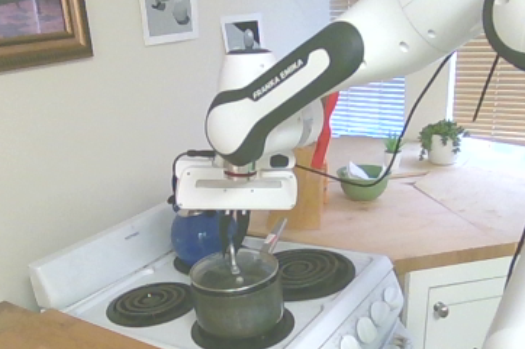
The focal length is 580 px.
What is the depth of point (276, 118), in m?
0.708
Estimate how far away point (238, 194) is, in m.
0.949
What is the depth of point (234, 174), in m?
0.921
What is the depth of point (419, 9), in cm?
59.1
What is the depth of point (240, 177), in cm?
91.9
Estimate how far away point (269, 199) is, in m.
0.960
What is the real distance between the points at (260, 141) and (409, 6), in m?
0.233
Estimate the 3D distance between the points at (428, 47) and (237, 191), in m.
0.403
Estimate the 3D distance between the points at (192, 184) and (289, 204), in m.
0.166
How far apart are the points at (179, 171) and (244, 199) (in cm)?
11.5
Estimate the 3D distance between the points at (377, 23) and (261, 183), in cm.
36.7
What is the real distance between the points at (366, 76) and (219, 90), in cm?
27.5
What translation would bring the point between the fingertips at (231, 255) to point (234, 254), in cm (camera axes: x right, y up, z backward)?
0.5, 0.3, 1.3
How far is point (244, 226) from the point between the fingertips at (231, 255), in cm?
6.6
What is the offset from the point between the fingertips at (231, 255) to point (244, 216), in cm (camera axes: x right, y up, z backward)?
2.2, 6.6, 4.8
